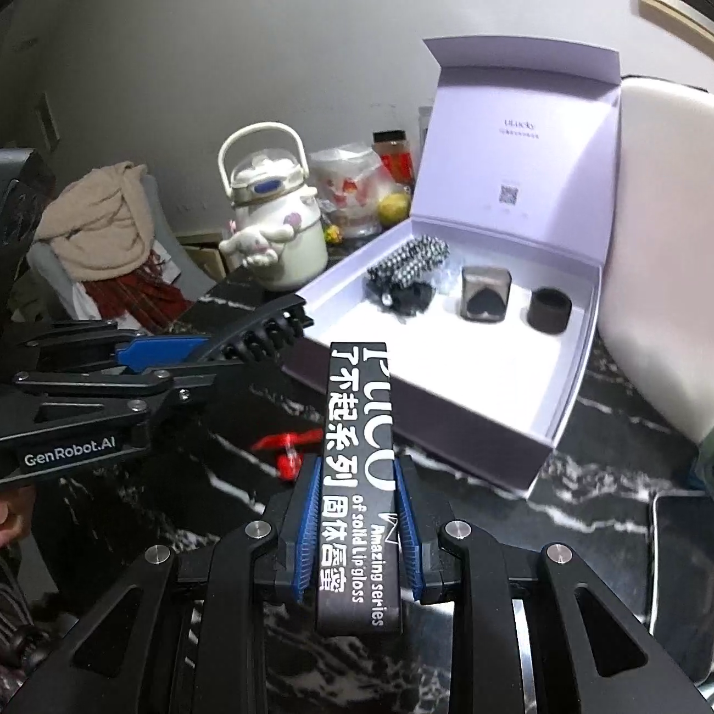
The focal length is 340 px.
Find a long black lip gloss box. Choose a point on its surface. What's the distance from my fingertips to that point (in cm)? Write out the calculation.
Where the fingertips would meet: at (361, 468), depth ~ 12.9 cm
Long black lip gloss box: at (360, 467), depth ~ 10.9 cm
Forward = object depth - fingertip depth = 10.9 - 12.9 = -2.0 cm
Right of the fingertips ~ -0.1 cm
Down from the fingertips ~ -0.6 cm
Total distance = sqrt(forward**2 + right**2 + down**2) = sqrt((-2.0)**2 + (-0.1)**2 + (-0.6)**2) = 2.1 cm
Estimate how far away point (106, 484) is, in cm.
23.1
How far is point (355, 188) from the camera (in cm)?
42.2
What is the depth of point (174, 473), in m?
0.23
